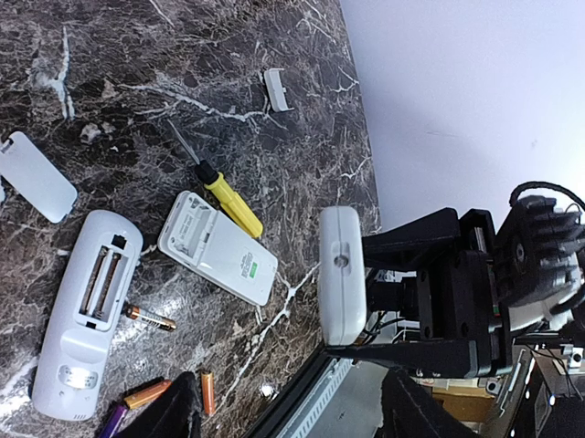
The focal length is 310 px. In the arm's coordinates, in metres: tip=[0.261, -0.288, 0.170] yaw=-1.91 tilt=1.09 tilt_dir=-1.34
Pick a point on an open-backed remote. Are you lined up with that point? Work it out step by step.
Open-backed remote: at (87, 310)
Where the gripper would land if lowered straight down: (103, 319)
Offset right in the picture: about -0.010 m
Offset up in the picture: about 0.006 m
Picture right, in the arm's axes = (cos(yaw), sin(yaw)) = (cos(-1.91), sin(-1.91)) = (-0.333, -0.943)
Picture up, in the arm's axes = (-sin(yaw), cos(yaw)) = (0.943, -0.333)
Move = offset right * picture right + offset up * picture up = -0.010 * (-0.333, -0.943) + 0.006 * (0.943, -0.333) = (0.009, 0.007) m
Goal = tip + move = (0.261, -0.288) + (0.009, 0.007) = (0.270, -0.281) m
Distance to move = sqrt(0.009^2 + 0.007^2) = 0.011 m
Lined up (within 0.02 m)? 0.011 < 0.02, so yes
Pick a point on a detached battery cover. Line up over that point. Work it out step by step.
Detached battery cover: at (37, 176)
Where the gripper would land if lowered straight down: (103, 319)
Offset right in the picture: about -0.041 m
Offset up in the picture: about 0.087 m
Picture right, in the arm's axes = (cos(yaw), sin(yaw)) = (cos(-1.91), sin(-1.91)) = (-0.333, -0.943)
Picture up, in the arm's axes = (-sin(yaw), cos(yaw)) = (0.943, -0.333)
Move = offset right * picture right + offset up * picture up = -0.041 * (-0.333, -0.943) + 0.087 * (0.943, -0.333) = (0.096, 0.010) m
Goal = tip + move = (0.261, -0.288) + (0.096, 0.010) = (0.357, -0.278) m
Distance to move = sqrt(0.096^2 + 0.010^2) = 0.097 m
Lined up already (within 0.02 m)? 0.097 >= 0.02, so no
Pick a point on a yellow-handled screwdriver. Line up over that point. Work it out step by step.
Yellow-handled screwdriver: at (228, 201)
Where the gripper would land if lowered straight down: (103, 319)
Offset right in the picture: about 0.123 m
Offset up in the picture: about 0.087 m
Picture right, in the arm's axes = (cos(yaw), sin(yaw)) = (cos(-1.91), sin(-1.91)) = (-0.333, -0.943)
Picture up, in the arm's axes = (-sin(yaw), cos(yaw)) = (0.943, -0.333)
Move = offset right * picture right + offset up * picture up = 0.123 * (-0.333, -0.943) + 0.087 * (0.943, -0.333) = (0.041, -0.145) m
Goal = tip + move = (0.261, -0.288) + (0.041, -0.145) = (0.302, -0.433) m
Distance to move = sqrt(0.041^2 + (-0.145)^2) = 0.151 m
Lined up already (within 0.02 m)? 0.151 >= 0.02, so no
